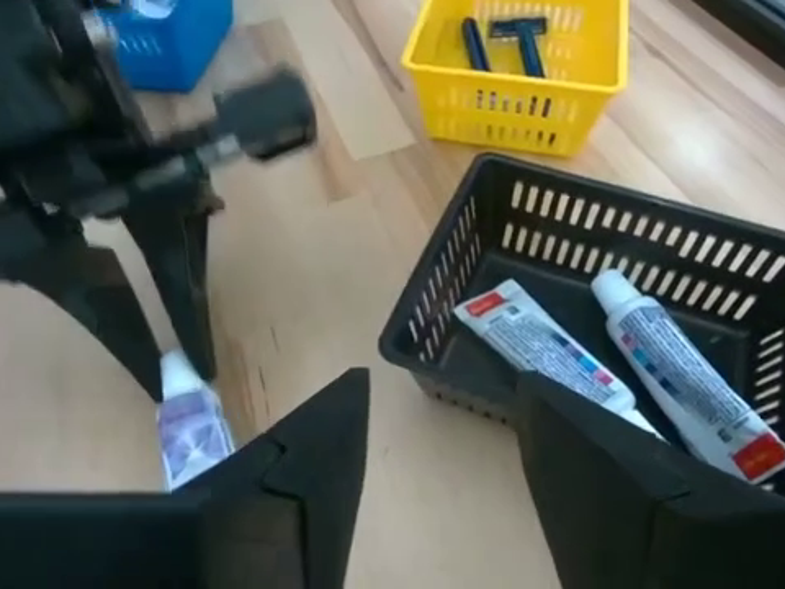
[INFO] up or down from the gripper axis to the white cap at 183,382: down
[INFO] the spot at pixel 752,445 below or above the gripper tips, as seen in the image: below
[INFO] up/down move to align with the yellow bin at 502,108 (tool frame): 2.0 in up
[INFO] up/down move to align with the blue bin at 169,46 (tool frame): 3.4 in up
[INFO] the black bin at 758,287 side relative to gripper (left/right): right
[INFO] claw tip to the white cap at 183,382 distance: 5.4 in
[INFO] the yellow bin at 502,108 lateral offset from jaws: 1.7 in to the right
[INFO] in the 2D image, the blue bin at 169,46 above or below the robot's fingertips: above
